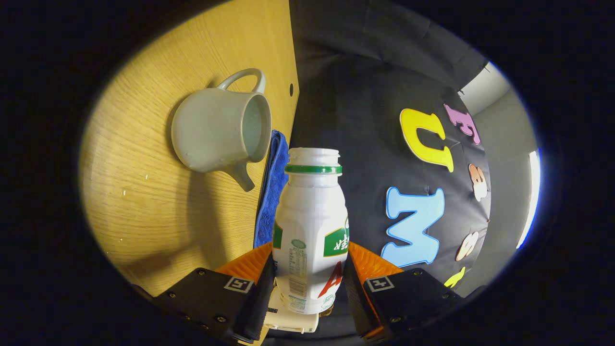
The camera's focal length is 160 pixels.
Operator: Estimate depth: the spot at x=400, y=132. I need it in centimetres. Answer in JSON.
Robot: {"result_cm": 48.7}
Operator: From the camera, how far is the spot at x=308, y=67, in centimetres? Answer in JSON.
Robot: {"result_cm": 54.4}
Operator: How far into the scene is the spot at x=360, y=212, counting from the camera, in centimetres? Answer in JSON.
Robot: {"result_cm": 43.2}
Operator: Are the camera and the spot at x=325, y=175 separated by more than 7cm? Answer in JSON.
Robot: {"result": true}
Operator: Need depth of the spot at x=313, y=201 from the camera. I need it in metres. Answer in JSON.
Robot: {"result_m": 0.085}
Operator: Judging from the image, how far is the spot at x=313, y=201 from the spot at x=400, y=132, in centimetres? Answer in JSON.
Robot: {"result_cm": 56.7}
